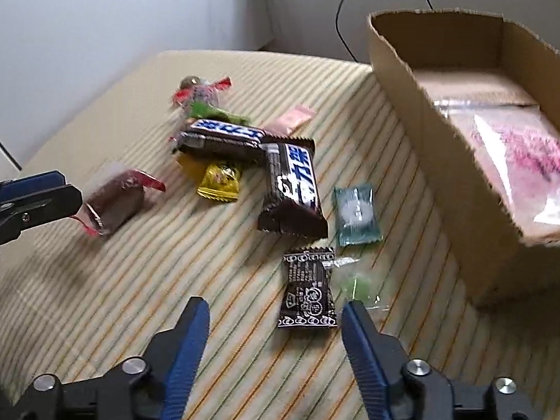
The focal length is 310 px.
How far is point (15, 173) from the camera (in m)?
0.337
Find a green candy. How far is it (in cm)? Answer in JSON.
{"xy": [357, 286], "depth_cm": 15.8}
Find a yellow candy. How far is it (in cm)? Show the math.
Pixel: (219, 178)
Edges: (201, 180), (239, 186)
Size in the image = √((239 - 201)² + (186 - 180)²) = 38 px
Real size ≈ 2.7 cm
Depth = focal length · real size / size in the image = 310 · 2.7 / 38 = 22.0 cm
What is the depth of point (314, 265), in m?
0.160
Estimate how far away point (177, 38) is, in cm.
47.9
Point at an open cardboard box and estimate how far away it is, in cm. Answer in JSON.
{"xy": [433, 124], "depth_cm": 14.4}
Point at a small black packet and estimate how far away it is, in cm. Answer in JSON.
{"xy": [306, 286], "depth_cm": 15.4}
